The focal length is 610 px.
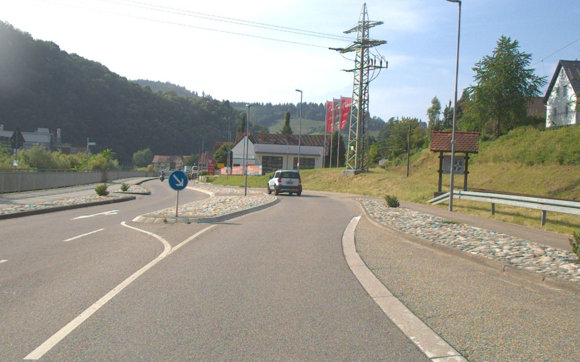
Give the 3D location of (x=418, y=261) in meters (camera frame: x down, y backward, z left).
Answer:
(1.32, -10.53, -2.21)

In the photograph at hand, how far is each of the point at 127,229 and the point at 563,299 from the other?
37.6ft

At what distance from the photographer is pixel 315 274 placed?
9.13 metres

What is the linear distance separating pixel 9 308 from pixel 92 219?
42.0 feet

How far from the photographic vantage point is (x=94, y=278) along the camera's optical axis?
28.2 feet

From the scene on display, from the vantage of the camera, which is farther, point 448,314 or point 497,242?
point 497,242

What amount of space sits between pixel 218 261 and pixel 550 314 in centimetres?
559

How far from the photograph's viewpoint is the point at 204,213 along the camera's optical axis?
19.8 metres

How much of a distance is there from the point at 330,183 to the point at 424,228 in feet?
112

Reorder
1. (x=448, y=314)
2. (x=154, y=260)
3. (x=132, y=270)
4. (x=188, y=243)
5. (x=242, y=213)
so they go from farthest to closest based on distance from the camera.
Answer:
(x=242, y=213) → (x=188, y=243) → (x=154, y=260) → (x=132, y=270) → (x=448, y=314)

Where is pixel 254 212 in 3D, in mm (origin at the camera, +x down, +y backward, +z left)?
(1100, -22633, 1290)

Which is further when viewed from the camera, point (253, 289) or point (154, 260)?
point (154, 260)

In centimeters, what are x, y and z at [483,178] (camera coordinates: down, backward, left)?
(-22, -6380, -2026)

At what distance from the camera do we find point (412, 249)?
1207cm

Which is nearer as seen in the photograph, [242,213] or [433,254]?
[433,254]

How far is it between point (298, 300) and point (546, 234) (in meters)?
9.81

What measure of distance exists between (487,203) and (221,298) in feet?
65.7

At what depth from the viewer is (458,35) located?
2442 cm

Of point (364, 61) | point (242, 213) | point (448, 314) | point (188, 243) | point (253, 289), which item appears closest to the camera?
point (448, 314)

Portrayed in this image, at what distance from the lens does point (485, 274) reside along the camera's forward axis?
9.40m

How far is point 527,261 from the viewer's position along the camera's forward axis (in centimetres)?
999

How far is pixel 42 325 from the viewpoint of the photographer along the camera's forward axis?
5.93m

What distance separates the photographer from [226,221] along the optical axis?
18.4 m
